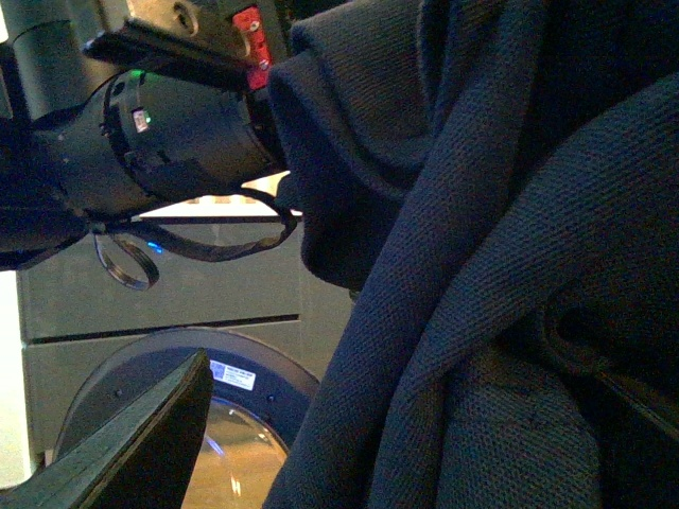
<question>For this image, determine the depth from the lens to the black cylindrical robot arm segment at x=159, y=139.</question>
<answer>0.135 m</answer>
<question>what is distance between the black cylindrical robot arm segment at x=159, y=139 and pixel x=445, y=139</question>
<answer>0.102 m</answer>
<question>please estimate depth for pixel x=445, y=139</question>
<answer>0.067 m</answer>
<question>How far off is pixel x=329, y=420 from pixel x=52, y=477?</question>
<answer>0.044 m</answer>
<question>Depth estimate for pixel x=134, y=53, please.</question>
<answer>0.088 m</answer>
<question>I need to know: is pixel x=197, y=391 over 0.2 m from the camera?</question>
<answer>no</answer>
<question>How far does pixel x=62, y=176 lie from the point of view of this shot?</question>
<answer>0.153 m</answer>
